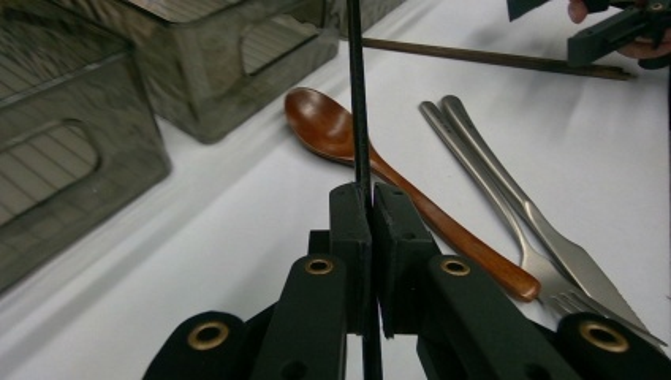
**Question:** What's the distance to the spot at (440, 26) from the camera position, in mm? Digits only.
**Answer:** 343

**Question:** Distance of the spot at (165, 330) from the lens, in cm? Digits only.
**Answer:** 14.7

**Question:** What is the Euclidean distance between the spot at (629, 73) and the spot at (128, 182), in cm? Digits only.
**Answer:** 41.2

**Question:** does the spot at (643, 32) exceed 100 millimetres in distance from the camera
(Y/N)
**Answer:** Y

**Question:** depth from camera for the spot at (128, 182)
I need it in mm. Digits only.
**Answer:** 175

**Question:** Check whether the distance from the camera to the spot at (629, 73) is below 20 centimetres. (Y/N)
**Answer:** N

